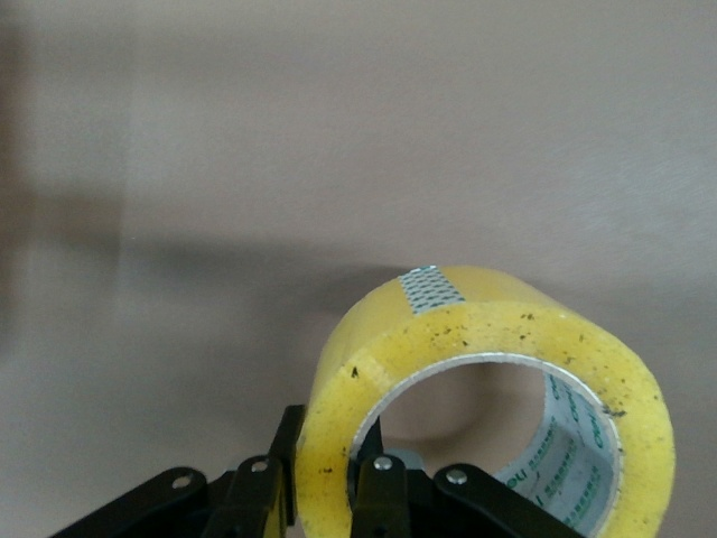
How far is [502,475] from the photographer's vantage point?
179 mm

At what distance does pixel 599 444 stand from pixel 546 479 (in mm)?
35

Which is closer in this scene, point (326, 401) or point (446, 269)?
point (326, 401)

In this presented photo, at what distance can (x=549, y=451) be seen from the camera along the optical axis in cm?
16.4

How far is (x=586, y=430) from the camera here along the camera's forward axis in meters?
0.141

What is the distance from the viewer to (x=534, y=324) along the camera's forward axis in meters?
0.118

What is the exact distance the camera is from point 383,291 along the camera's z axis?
157 millimetres

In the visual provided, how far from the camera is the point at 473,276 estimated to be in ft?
0.478

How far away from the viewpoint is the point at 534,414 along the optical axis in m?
0.206

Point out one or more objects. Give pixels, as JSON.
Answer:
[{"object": "roll", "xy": [484, 390]}]

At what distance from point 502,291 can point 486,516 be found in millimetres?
60

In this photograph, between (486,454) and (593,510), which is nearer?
(593,510)

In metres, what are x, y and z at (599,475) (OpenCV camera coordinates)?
(0.074, 0.063, 0.133)

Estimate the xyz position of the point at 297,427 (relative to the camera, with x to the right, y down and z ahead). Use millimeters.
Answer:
(-21, 52, 143)

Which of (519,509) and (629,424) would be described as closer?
(519,509)

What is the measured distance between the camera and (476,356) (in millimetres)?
120

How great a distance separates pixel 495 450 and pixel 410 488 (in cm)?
11.2

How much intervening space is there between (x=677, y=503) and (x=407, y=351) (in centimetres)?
19.0
